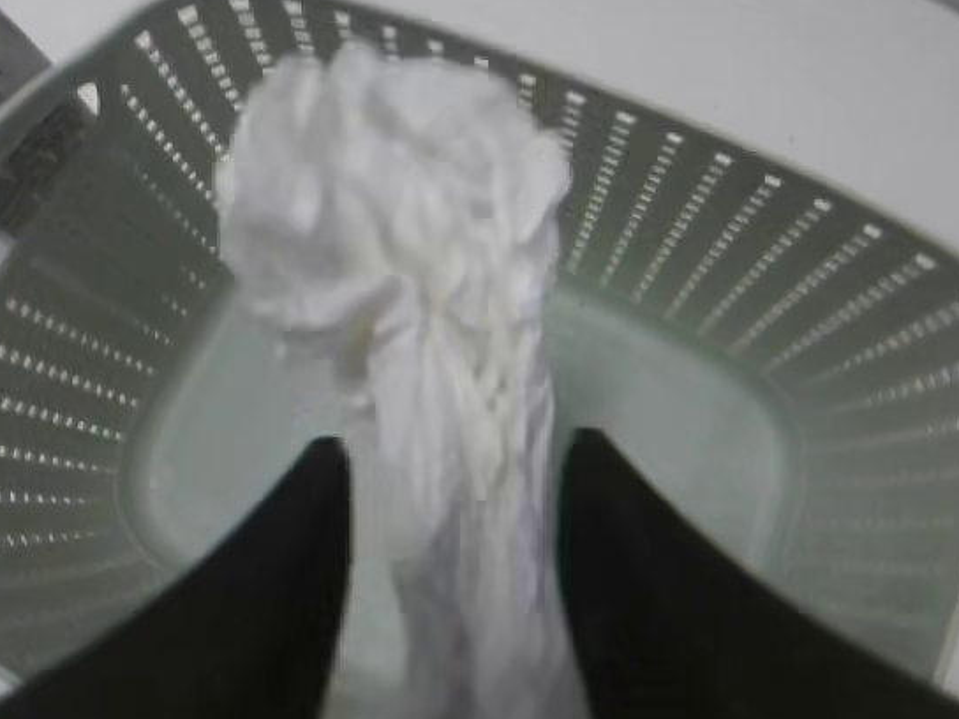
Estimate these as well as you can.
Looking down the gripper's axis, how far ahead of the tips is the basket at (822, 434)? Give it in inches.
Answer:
3.7 inches.
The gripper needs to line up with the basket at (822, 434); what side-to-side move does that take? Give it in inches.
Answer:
Right by 3.9 inches.
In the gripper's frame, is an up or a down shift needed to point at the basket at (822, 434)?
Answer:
Down.
